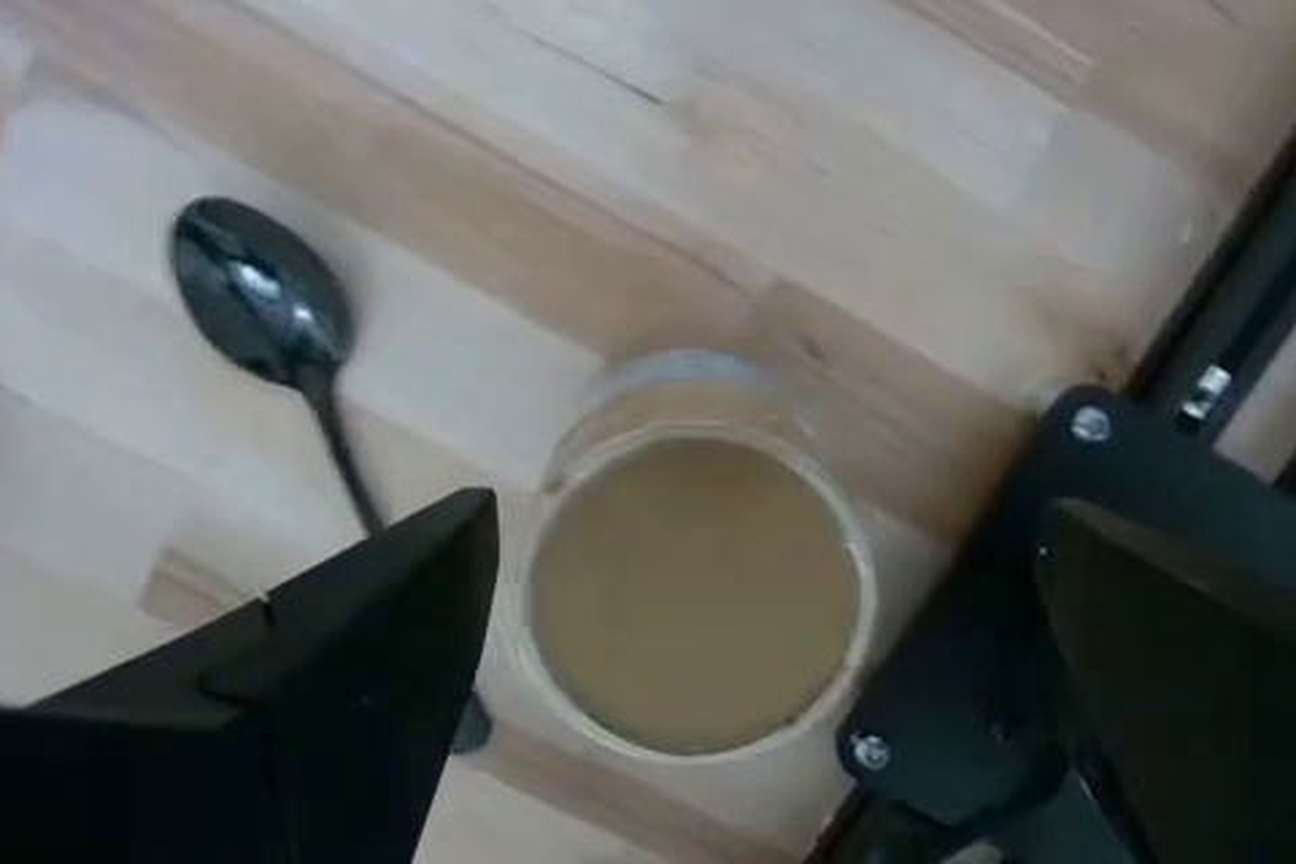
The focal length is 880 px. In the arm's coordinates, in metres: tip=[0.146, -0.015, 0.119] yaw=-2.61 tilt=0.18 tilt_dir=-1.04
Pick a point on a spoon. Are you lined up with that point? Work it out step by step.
Spoon: at (263, 292)
Going straight down, the gripper lands at: (764, 480)
Offset right in the picture ≈ -0.116 m
Offset up in the picture ≈ 0.022 m
Picture right, in the arm's axes = (cos(yaw), sin(yaw)) = (cos(-2.61), sin(-2.61)) = (-0.862, -0.507)
Picture up, in the arm's axes = (-sin(yaw), cos(yaw)) = (0.507, -0.862)
Move = offset right × picture right + offset up × picture up = -0.116 × (-0.862, -0.507) + 0.022 × (0.507, -0.862) = (0.111, 0.040) m
Goal = tip + move = (0.146, -0.015) + (0.111, 0.040) = (0.257, 0.025) m
Distance to move = √(0.111² + 0.040²) = 0.118 m
Lined up (within 0.02 m)? 0.118 ≥ 0.02, so no
